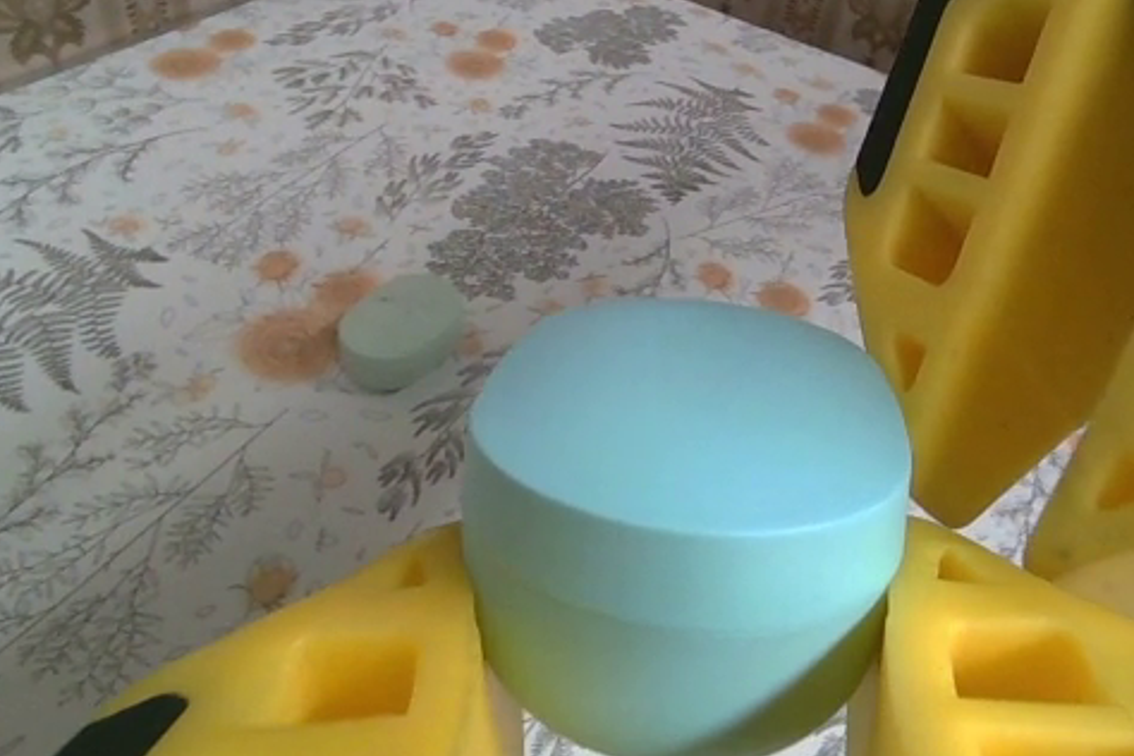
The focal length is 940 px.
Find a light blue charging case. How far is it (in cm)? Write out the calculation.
Pixel: (690, 467)
Edge pixels: (463, 515), (900, 551)
Size in the image = sqrt((900 - 463)^2 + (551 - 515)^2) = 438 px
True size ≈ 3.5 cm
Distance from the camera = focal length * true size / size in the image = 940 * 3.5 / 438 = 7.5 cm
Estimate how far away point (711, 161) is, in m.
0.59
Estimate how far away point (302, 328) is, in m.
0.42
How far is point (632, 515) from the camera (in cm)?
6.5
